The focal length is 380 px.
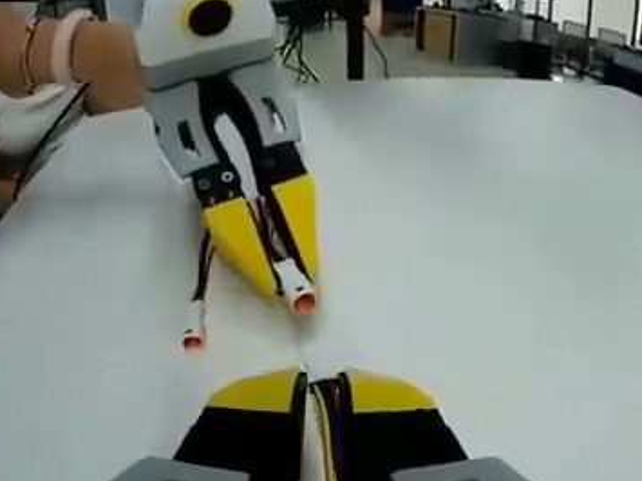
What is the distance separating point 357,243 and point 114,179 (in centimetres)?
23.8

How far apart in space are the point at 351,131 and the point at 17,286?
346mm

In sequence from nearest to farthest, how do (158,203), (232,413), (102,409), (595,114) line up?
(232,413) → (102,409) → (158,203) → (595,114)

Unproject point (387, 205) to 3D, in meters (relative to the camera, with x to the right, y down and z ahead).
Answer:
(0.048, -0.025, 0.272)

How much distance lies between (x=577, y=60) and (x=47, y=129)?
5.702m

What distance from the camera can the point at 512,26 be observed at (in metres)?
4.167

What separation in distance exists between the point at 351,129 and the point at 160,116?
0.250 metres

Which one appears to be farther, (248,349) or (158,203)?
(158,203)

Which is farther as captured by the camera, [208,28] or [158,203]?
[158,203]

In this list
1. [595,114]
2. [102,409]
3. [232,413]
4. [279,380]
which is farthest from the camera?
[595,114]

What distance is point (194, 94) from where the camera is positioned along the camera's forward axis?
193 millimetres

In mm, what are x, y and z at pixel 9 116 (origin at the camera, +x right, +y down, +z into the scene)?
(-662, -244, 576)

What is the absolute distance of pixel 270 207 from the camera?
0.186 meters

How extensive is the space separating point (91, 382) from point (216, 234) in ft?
0.321

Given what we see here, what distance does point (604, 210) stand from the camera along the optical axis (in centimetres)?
25.7

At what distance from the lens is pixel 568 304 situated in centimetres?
18.3

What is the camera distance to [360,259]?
22.6 centimetres

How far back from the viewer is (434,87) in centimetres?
55.1

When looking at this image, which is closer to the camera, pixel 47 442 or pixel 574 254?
pixel 47 442

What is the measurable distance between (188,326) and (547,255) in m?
0.219

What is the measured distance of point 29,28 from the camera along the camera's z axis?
0.203m

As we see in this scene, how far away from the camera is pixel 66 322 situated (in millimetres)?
179

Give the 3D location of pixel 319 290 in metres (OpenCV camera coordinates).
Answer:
(-0.001, 0.027, 0.205)
